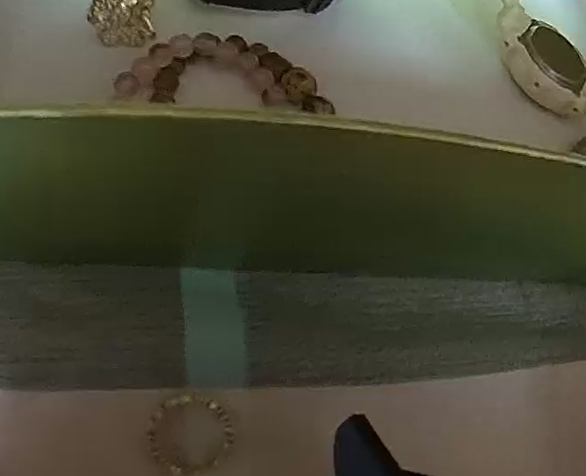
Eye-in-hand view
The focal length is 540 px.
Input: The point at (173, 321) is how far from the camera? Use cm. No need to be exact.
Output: Maybe 14 cm.
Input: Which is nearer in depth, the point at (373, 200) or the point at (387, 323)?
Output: I'd say the point at (373, 200).
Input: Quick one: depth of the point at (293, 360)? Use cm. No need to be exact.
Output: It's about 14 cm away.
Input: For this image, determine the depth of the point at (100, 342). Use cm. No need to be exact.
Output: I'd estimate 13 cm.
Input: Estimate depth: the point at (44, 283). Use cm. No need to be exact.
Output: Its depth is about 13 cm.
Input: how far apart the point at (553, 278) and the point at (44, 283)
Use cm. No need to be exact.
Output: approx 16 cm
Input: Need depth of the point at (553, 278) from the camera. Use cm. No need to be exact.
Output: Close to 17 cm.
